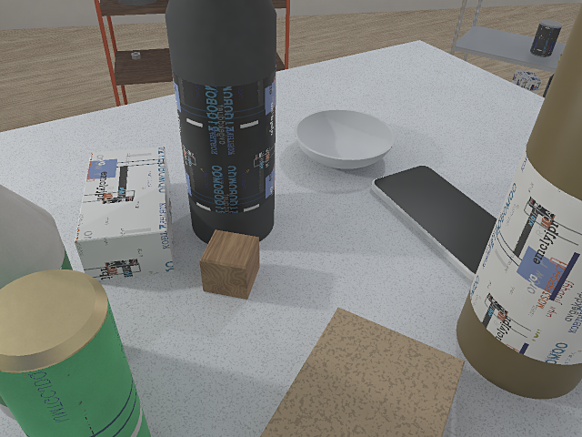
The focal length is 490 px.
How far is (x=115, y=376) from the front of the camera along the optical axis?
0.221 m

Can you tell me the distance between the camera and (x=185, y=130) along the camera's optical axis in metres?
0.367

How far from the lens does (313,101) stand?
0.648m

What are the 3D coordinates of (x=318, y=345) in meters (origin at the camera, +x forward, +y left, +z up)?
(0.309, -0.018, -0.080)

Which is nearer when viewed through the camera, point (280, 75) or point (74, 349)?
point (74, 349)

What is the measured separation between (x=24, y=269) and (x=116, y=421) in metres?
0.086

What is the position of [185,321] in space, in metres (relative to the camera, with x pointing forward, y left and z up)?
(0.364, 0.078, -0.077)

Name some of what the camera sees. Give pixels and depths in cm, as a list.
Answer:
- block [230, 264]: 36.1 cm
- phone [439, 215]: 45.8 cm
- box [125, 215]: 38.8 cm
- bowl [344, 137]: 56.9 cm

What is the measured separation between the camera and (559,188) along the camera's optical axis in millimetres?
241

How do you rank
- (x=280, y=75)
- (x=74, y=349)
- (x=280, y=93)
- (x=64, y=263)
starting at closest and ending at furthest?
(x=74, y=349)
(x=64, y=263)
(x=280, y=93)
(x=280, y=75)

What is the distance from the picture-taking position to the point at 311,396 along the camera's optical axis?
0.282 meters

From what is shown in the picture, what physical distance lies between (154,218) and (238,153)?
0.087 metres

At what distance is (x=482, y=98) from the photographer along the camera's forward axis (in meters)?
0.670

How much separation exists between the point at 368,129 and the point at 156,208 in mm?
277

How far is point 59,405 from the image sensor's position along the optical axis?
0.663 ft

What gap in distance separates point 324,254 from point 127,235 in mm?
163

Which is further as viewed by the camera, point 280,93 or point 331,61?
point 331,61

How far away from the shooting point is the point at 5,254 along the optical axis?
0.762 feet
